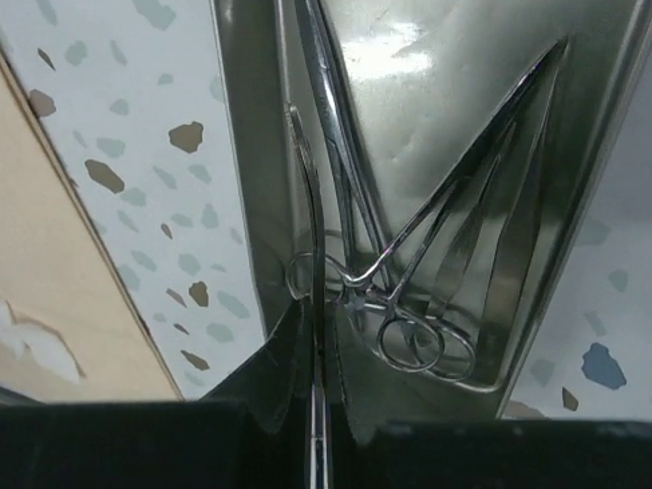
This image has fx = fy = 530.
* **farthest of point 107,126 and point 288,315:** Point 107,126
* **range to point 422,306:** 189mm
* **point 276,369 to point 150,259 straight line:** 182mm
* **how much farther point 22,39 is than point 276,369:** 104mm
* **point 383,83 range from camera:** 142mm
* **d(point 383,83, point 107,126):** 121mm
* **point 150,259 distance from lens:** 257mm
